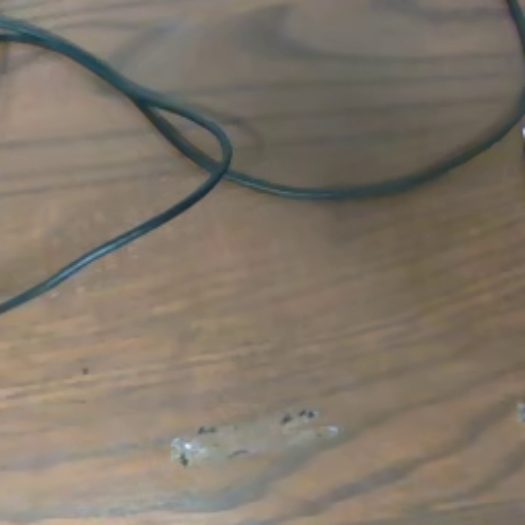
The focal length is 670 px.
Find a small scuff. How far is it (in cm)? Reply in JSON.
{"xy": [225, 443], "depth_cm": 32.9}
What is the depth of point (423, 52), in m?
0.373
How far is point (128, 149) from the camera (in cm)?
37.8
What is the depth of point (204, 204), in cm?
36.4
